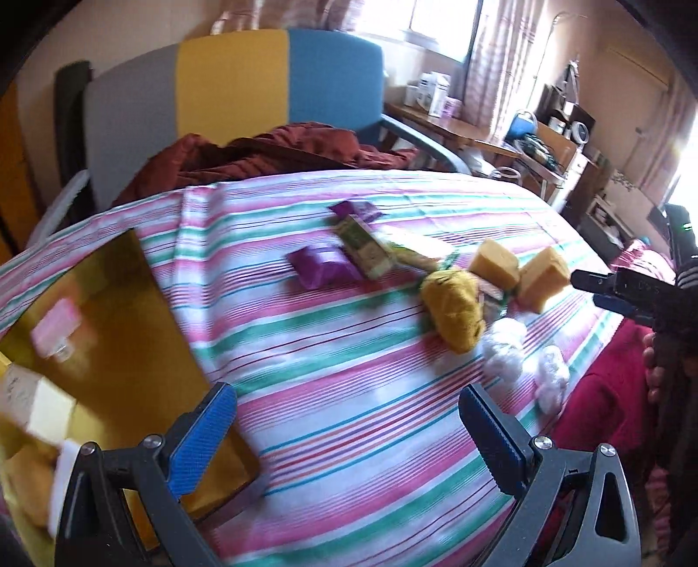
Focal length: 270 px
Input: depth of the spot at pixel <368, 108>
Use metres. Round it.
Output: Looks like 0.82 metres.
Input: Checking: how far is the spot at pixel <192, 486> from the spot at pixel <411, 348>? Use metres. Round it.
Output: 0.21 metres
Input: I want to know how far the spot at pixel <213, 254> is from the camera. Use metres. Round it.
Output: I'd say 0.28 metres.
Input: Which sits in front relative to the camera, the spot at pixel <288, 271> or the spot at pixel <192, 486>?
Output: Looks like the spot at pixel <192, 486>.
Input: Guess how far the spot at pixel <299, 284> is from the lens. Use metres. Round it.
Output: Maybe 0.26 metres.
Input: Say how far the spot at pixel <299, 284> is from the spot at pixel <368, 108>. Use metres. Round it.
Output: Somewhere around 0.93 metres.
